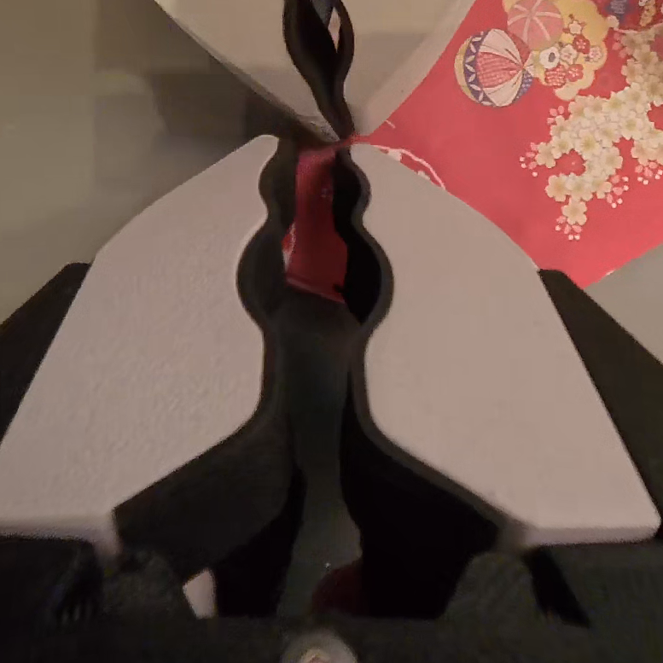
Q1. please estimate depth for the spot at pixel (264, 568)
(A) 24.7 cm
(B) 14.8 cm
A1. (B) 14.8 cm

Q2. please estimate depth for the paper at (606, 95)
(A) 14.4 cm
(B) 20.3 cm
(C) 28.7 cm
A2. (A) 14.4 cm

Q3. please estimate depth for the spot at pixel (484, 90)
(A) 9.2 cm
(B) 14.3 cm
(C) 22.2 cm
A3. (B) 14.3 cm

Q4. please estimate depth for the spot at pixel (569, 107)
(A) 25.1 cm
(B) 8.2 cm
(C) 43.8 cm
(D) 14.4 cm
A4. (D) 14.4 cm

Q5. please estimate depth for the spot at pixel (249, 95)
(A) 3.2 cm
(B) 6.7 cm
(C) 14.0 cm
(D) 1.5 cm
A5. (C) 14.0 cm

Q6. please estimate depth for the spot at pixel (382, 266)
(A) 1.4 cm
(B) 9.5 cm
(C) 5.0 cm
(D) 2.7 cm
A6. (B) 9.5 cm

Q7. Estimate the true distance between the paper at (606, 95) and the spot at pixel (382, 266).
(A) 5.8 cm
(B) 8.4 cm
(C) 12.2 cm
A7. (B) 8.4 cm

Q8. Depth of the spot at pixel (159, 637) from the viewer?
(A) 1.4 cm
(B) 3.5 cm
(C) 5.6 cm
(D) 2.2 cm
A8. (C) 5.6 cm

